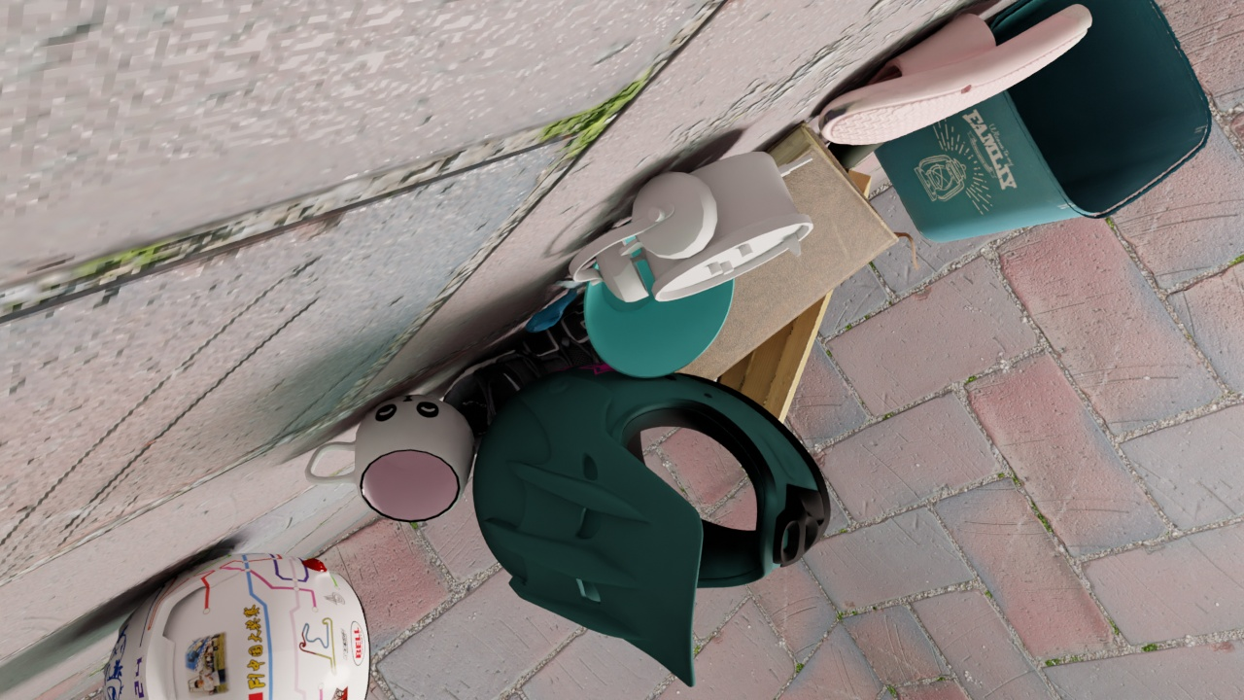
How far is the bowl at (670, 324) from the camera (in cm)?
63.6
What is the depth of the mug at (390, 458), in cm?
66.9
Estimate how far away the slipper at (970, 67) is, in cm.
64.8
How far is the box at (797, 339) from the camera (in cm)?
84.0
